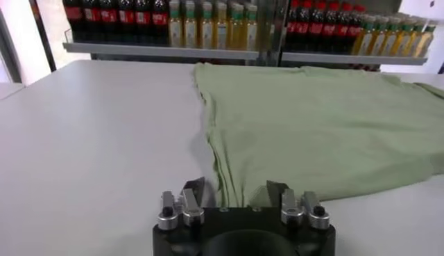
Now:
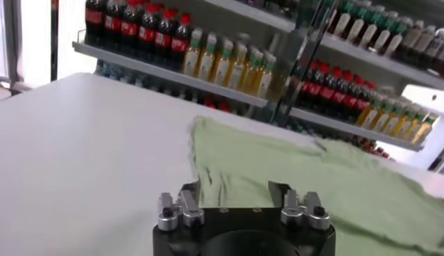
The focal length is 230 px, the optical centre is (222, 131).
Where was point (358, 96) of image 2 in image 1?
[348, 23]
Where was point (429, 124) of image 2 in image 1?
[430, 33]
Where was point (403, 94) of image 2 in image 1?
[400, 11]
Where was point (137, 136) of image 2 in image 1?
[137, 97]
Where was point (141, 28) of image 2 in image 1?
[121, 12]
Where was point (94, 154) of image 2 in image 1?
[105, 114]
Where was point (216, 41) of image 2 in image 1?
[194, 5]
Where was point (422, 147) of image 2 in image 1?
[426, 59]
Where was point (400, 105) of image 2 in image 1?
[395, 21]
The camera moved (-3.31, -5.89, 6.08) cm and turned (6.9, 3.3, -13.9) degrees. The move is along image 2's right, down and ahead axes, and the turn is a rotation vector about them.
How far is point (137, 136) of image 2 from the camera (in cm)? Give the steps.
Same point in image 1: (137, 97)
Lens distortion: small
Without the rotation = (137, 97) rotated by (-6.9, -3.3, 13.9) degrees = (131, 103)
Disparity in y = 103 − 136 = -33 px
Pixels from centre = 103 − 131 = -28 px
Depth = (focal length × move down − pixels from centre × move ahead) ÷ disparity = (230 × (-5.89) − (-28) × 6.08) ÷ (-33) = (-1354.7 − (-170.24)) ÷ (-33) = -1184.46 ÷ (-33) = 35.9 cm
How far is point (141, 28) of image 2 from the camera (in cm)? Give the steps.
Same point in image 1: (121, 12)
Lens distortion: small
Without the rotation = (121, 12) rotated by (-6.9, -3.3, 13.9) degrees = (139, 22)
Disparity in y = 22 − 28 = -6 px, too small to triangulate
Estimated depth ≈ 96.1 cm
